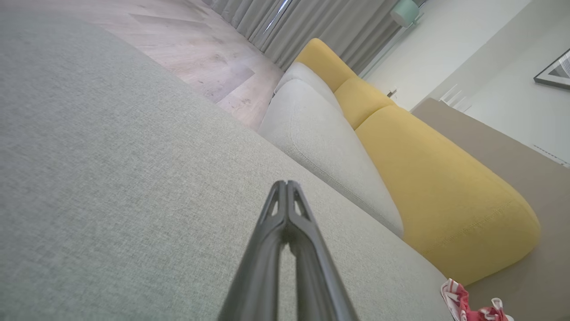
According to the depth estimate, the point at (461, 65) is 1549 mm from the camera.
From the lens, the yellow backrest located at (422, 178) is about 884 mm away.
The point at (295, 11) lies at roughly 2961 mm from the camera.
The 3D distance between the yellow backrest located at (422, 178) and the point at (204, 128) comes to 907 mm.
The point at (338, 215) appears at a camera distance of 360 mm.
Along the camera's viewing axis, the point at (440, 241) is 703 mm out.
